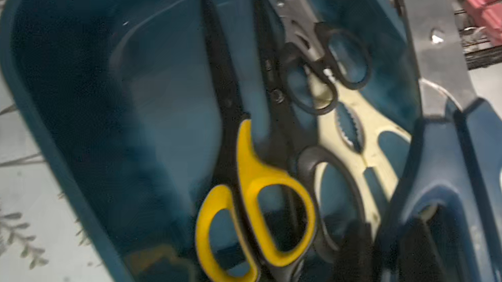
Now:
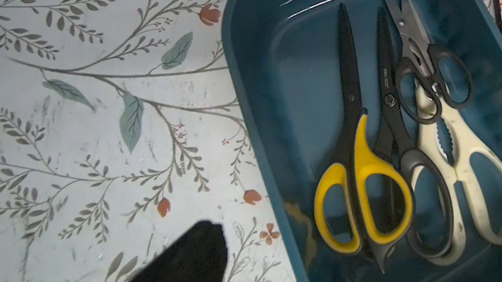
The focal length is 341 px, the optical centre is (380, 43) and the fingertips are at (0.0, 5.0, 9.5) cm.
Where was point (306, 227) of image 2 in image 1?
[187, 271]
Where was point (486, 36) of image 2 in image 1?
[372, 3]
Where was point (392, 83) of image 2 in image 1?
[277, 76]
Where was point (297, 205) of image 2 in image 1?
[172, 248]
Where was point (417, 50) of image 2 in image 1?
[302, 32]
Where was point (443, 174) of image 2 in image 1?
[348, 165]
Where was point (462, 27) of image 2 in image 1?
out of view
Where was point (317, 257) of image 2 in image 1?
out of view
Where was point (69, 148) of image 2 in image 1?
out of view
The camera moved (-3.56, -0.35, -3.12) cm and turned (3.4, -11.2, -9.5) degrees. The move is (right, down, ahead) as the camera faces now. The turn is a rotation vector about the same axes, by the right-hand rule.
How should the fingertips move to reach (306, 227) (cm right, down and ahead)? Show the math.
Match in image 1: (187, 271)
Lens distortion: small
Corrected for the turn = (187, 271) rotated by (-3.4, 11.2, 9.5) degrees = (228, 249)
Disparity in x = 228 - 306 = -78 px
Pixels from centre = 228 - 380 = -152 px
Depth = (focal length * move right - pixels from centre * move ahead) / disparity = (341 * (-3.56) - (-152) * (-3.12)) / (-78) = (-1213.96 - 474.24) / (-78) = -1688.2 / (-78) = 21.6 cm
Right of the camera ~ -4.7 cm
Down from the camera ~ 11.0 cm
Offset = (right, down, depth) - fingertips = (-4.7, 11.0, 21.6) - (0.0, 5.0, 9.5) = (-4.7, 6.0, 12.1) cm
Between the fingers? no
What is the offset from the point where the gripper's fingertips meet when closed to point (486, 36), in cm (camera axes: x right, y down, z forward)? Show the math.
Match in image 1: (372, 3)
Lens distortion: small
Corrected for the turn = (372, 3) rotated by (-3.4, 11.2, 9.5) degrees = (444, 28)
Disparity in x = 444 - 486 = -42 px
Pixels from centre = 444 - 380 = 64 px
Depth = (focal length * move right - pixels from centre * move ahead) / disparity = (341 * (-3.56) - 64 * (-3.12)) / (-42) = (-1213.96 - (-199.68)) / (-42) = -1014.28 / (-42) = 24.1 cm
Right of the camera = (x - centre x) * depth / focal length = (486 - 380) * 24.1 / 341 = 7.5 cm
Down from the camera = (y - centre y) * depth / focal length = (36 - 43) * 24.1 / 341 = -0.5 cm
Offset = (right, down, depth) - fingertips = (7.5, -0.5, 24.1) - (0.0, 5.0, 9.5) = (7.5, -5.5, 14.6) cm
Between the fingers? no
